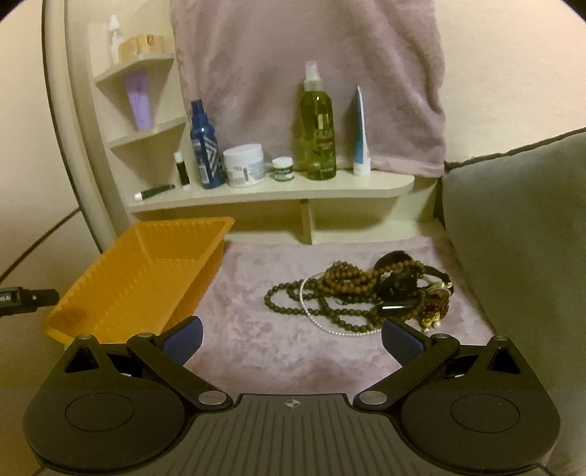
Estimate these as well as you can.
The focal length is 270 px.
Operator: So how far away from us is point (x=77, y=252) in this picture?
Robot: 51 centimeters.
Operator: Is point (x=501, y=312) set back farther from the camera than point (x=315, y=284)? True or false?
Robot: False.
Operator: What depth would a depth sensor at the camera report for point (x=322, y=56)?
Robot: 32 centimeters.
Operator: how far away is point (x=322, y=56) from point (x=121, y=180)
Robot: 39 centimeters.
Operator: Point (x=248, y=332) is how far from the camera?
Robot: 30 centimeters.
